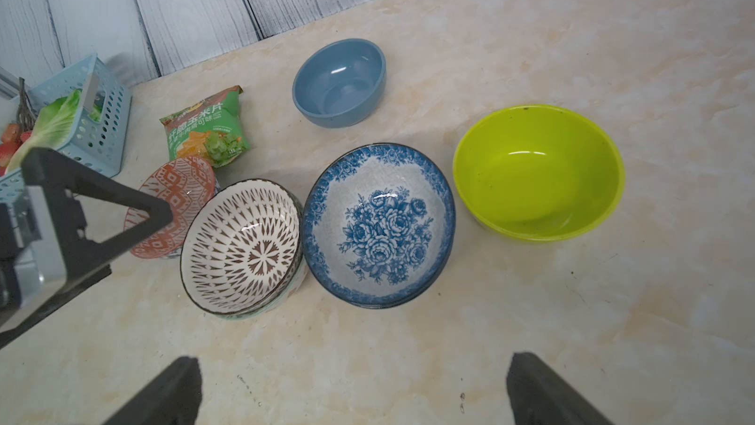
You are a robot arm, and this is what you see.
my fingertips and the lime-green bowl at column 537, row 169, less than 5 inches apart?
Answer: Nope.
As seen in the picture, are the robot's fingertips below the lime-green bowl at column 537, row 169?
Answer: Yep.
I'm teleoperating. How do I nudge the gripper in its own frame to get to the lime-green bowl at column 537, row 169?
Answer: Right 6.3 inches; down 1.1 inches; forward 7.3 inches.
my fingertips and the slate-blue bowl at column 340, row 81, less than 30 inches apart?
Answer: Yep.
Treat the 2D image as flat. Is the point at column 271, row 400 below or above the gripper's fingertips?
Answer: Below.
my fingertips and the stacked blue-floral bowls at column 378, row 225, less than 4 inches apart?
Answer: Nope.
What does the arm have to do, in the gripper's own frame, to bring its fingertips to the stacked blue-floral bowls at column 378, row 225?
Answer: Right 0.9 inches; down 2.7 inches; forward 6.4 inches.
